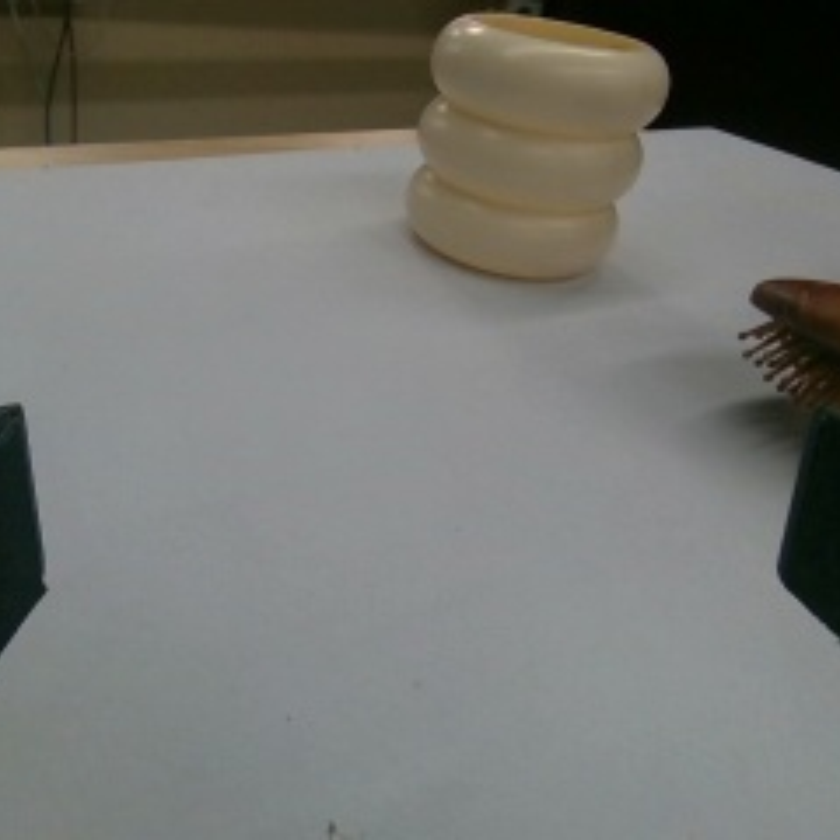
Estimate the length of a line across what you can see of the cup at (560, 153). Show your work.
Physical size ~ 9.7 cm
Edge pixels: (422, 129), (639, 167)
Size in the image = sqrt((639 - 422)**2 + (167 - 129)**2) = 220 px
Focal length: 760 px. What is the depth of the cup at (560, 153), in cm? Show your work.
Distance = focal length * physical size / size in the image = 760 * 9.7 / 220 = 33.5 cm
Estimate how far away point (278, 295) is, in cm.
31.4
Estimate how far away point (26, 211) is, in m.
0.354
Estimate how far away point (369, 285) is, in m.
0.332
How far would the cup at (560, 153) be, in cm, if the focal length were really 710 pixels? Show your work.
Distance = focal length * physical size / size in the image = 710 * 9.7 / 220 = 31.3 cm
